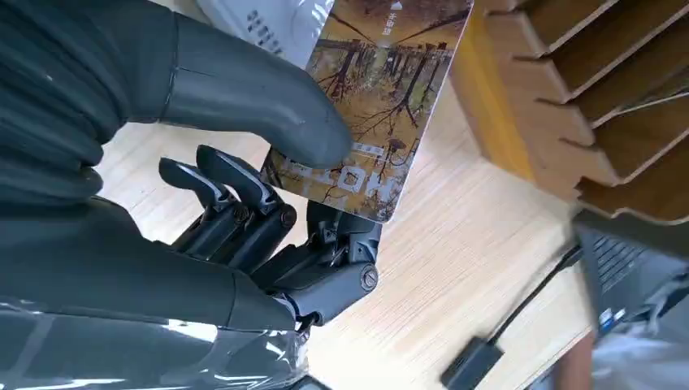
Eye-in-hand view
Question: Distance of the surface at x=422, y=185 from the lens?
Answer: The range from the camera to the surface at x=422, y=185 is 29.1 cm.

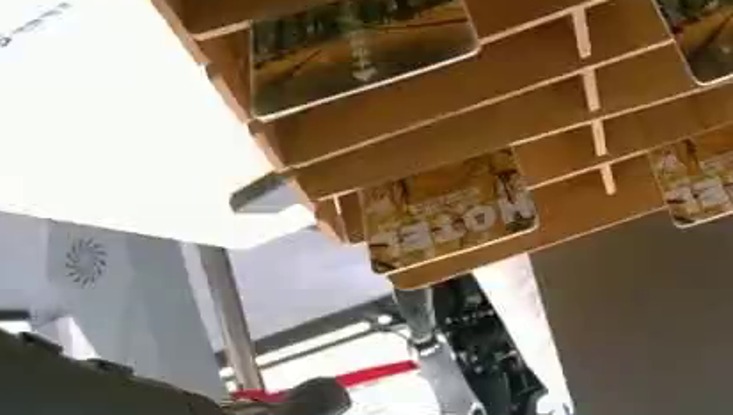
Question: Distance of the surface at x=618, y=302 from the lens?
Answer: The range from the camera to the surface at x=618, y=302 is 37.4 cm.

